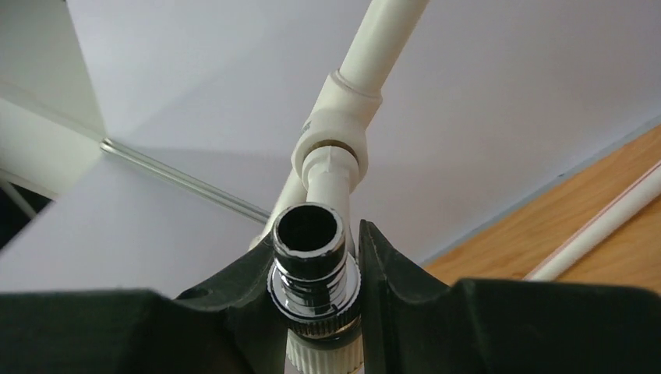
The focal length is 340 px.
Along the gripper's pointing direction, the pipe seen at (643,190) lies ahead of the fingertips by 16.1 cm.
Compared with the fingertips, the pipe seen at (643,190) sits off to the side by 37.3 cm right.
